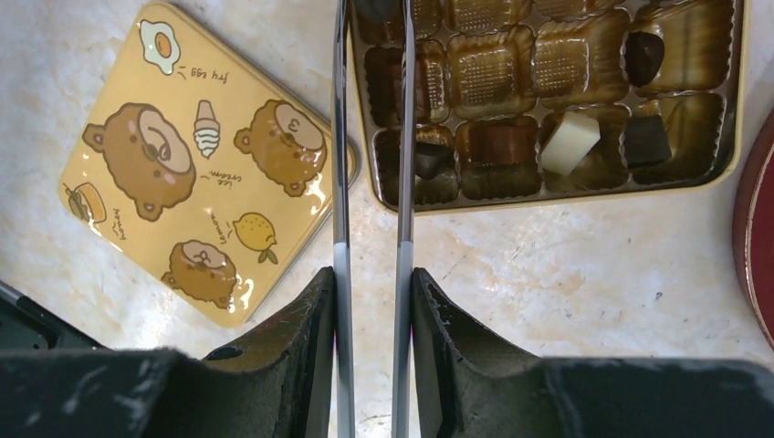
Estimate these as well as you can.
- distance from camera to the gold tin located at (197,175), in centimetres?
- approximately 28cm
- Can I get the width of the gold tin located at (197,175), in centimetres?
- approximately 18cm
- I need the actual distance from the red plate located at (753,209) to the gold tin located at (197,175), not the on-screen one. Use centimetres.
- approximately 35cm
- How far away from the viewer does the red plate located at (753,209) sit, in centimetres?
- approximately 22cm
